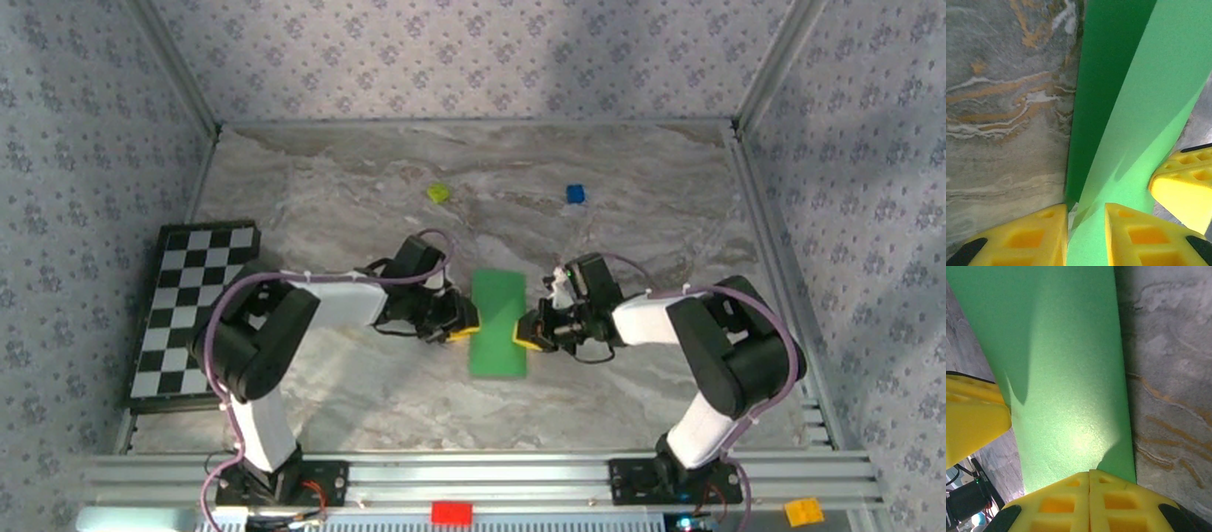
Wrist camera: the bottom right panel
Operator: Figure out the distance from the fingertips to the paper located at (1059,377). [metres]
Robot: ~0.046 metres.
